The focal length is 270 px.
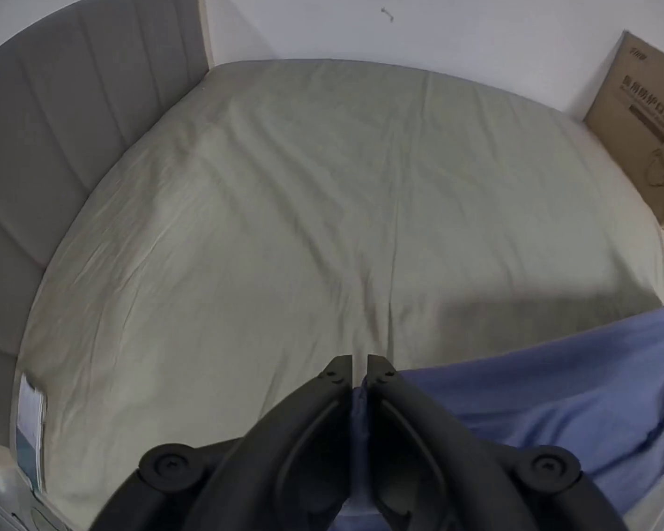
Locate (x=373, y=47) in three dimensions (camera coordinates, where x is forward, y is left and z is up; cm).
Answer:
(64.6, -11.4, 68.7)

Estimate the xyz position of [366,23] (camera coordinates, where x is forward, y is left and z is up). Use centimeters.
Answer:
(57.8, -8.5, 73.1)

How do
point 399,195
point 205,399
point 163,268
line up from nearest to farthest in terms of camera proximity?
point 205,399
point 163,268
point 399,195

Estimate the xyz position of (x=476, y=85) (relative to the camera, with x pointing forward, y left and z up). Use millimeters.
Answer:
(637, -457, 578)

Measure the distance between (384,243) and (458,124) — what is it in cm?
37.8

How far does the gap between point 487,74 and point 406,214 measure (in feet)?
2.60

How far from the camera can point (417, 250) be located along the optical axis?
0.30m

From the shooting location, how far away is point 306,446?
0.202 feet

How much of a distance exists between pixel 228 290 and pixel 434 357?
223 millimetres

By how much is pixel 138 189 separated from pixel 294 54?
0.68 metres

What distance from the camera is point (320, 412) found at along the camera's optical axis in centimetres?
7.3

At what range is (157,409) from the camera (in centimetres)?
20.7

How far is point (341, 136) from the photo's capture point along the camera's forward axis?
42.0 centimetres

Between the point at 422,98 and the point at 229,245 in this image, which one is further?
the point at 422,98

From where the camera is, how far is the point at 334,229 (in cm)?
31.6

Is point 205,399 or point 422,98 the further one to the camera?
point 422,98

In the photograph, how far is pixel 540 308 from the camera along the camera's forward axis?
0.859 ft

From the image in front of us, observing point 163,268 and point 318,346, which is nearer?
point 318,346

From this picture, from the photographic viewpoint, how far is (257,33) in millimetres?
618

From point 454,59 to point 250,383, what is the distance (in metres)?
1.00

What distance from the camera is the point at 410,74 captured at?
622 mm

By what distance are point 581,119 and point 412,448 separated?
1.35m

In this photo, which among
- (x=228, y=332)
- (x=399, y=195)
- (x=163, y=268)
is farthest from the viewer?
(x=399, y=195)
